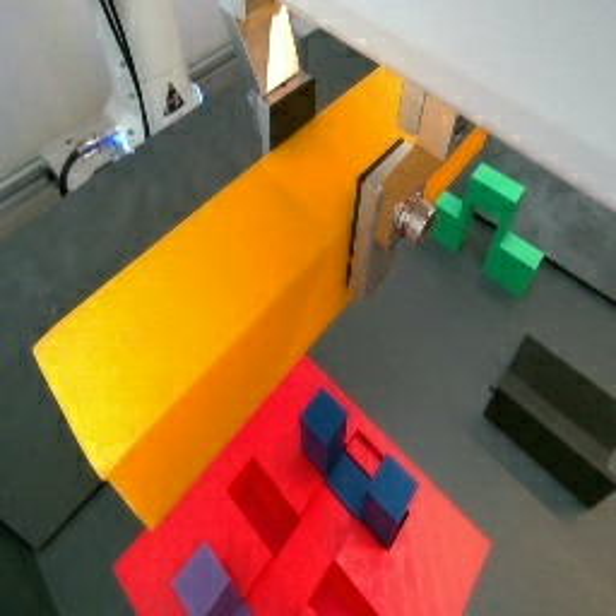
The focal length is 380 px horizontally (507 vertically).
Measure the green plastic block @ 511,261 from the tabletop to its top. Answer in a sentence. In this pose, the height of the green plastic block @ 511,261 is 0.044 m.
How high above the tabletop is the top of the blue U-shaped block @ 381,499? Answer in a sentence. Measured up from the tabletop, the highest point of the blue U-shaped block @ 381,499 is at 0.109 m.
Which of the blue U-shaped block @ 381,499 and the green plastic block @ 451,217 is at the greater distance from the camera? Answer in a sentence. Out of the blue U-shaped block @ 381,499 and the green plastic block @ 451,217, the one further from the camera is the green plastic block.
